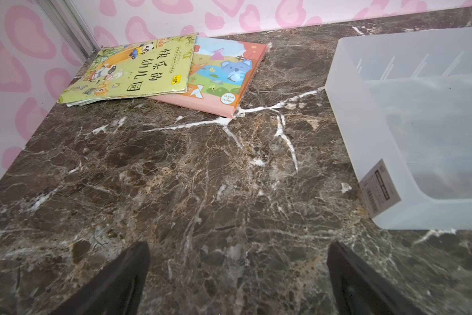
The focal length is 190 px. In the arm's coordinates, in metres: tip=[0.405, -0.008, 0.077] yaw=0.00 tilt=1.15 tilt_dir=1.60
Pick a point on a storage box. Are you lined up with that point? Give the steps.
Storage box: at (420, 90)
Going straight down, the gripper lands at: (243, 270)
Offset right in the image ≈ 0.212 m
Offset up in the image ≈ 0.166 m
Image right, in the arm's axes = (cos(yaw), sin(yaw)) = (cos(0.00), sin(0.00)) = (1.000, 0.000)
Image up, in the arm's axes = (-sin(yaw), cos(yaw)) = (0.000, 1.000)
Move = offset right * image right + offset up * image up = 0.212 * (1.000, 0.000) + 0.166 * (0.000, 1.000) = (0.212, 0.166) m
Goal = tip + move = (0.405, -0.008) + (0.212, 0.166) = (0.617, 0.158) m
Length of the move = sqrt(0.212^2 + 0.166^2) = 0.269 m
Lined up (within 0.02 m)? 0.269 >= 0.02, so no
